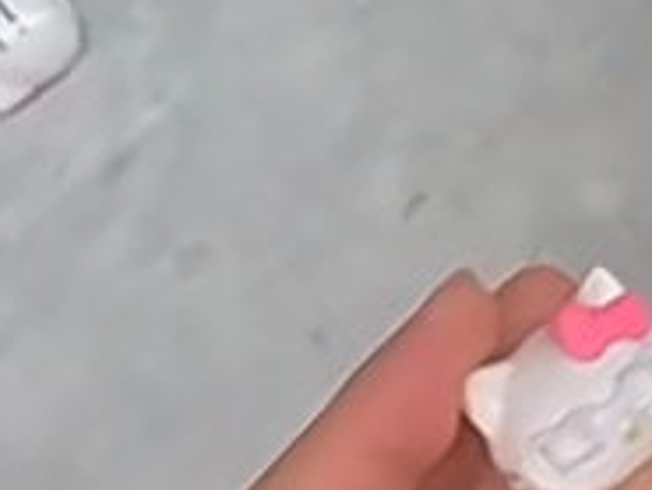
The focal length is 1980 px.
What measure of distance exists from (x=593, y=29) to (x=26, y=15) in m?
0.109

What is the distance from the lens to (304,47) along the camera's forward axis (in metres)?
0.385

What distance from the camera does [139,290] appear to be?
370 mm

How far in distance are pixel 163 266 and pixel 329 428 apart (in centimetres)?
14.1

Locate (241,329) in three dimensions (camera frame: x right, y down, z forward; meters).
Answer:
(-0.016, 0.016, 0.368)

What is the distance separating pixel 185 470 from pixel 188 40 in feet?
0.277

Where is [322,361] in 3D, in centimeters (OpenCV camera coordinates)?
(-0.1, 2.1, 36.6)

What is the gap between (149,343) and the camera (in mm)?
367

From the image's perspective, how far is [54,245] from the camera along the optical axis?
37.4cm

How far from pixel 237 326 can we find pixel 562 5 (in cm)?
8.9

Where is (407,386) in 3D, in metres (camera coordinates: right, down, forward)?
(0.010, 0.017, 0.237)

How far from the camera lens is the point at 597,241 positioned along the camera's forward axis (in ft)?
1.212

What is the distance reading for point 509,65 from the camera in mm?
381

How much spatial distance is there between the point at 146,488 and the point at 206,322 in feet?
0.105

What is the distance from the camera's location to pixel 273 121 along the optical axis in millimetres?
381

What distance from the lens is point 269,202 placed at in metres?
0.375

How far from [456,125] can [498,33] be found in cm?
2.1

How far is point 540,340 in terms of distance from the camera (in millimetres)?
239
